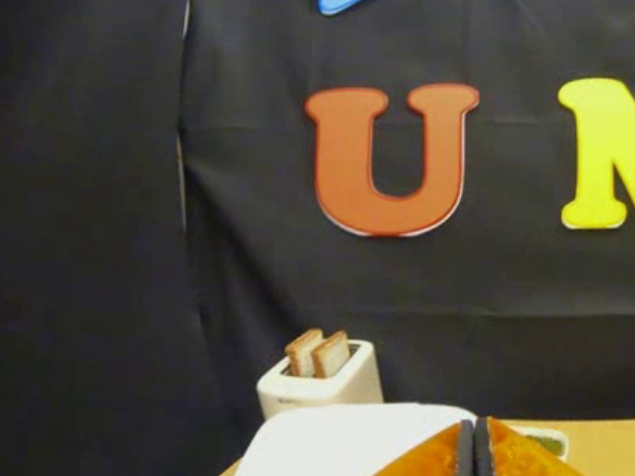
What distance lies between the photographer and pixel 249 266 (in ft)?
3.045

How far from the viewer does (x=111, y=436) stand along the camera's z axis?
30.38 inches

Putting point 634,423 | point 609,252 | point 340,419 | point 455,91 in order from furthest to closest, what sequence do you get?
point 455,91
point 609,252
point 634,423
point 340,419

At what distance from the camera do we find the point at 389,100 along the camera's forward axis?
822 millimetres

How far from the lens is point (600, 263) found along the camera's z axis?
0.707 m

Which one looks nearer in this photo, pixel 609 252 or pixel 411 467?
pixel 411 467

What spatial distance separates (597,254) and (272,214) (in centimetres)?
57.4

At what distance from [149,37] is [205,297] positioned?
0.560 meters

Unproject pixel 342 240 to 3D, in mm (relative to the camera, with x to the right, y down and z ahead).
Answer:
(42, 5, 862)

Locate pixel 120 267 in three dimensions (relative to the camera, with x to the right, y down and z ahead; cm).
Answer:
(-35.4, 6.2, 81.9)

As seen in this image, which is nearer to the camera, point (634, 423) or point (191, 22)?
point (634, 423)

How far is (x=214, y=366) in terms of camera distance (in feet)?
3.158

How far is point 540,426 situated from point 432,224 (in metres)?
0.421

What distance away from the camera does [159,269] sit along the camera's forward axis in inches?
34.59

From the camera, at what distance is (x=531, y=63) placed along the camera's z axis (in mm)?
723

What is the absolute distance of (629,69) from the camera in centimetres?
65.5

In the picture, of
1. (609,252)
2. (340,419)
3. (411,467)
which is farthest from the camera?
(609,252)

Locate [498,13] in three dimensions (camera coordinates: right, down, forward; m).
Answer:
(0.290, -0.451, 0.733)

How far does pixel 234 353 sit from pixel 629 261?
30.19 inches

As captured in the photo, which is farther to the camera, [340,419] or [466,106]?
[466,106]

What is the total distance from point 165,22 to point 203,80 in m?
0.158

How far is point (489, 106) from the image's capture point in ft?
2.490

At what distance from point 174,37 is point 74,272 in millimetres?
513
